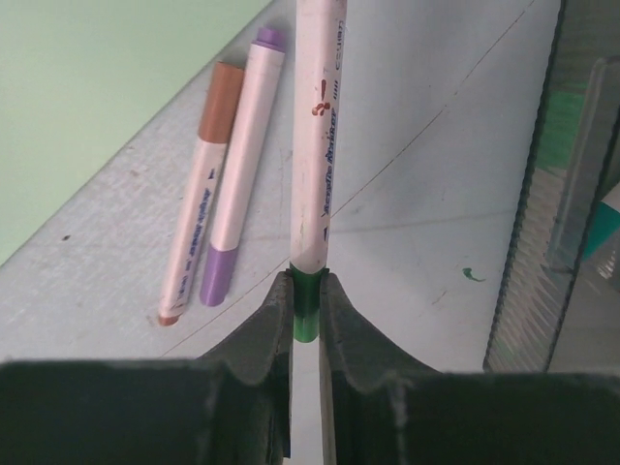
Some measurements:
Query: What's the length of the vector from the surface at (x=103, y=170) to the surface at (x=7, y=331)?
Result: Estimated: 0.108 metres.
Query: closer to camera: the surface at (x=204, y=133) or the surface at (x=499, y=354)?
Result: the surface at (x=204, y=133)
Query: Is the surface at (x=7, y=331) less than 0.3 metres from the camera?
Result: yes
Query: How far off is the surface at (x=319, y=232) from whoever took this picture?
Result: Looks like 0.129 metres.
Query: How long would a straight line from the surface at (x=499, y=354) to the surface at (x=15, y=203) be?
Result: 0.237 metres
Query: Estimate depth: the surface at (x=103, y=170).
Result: Looks like 0.183 metres.
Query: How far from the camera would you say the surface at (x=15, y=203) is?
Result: Looks like 0.189 metres.
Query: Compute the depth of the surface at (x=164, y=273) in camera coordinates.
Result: Looks like 0.202 metres.
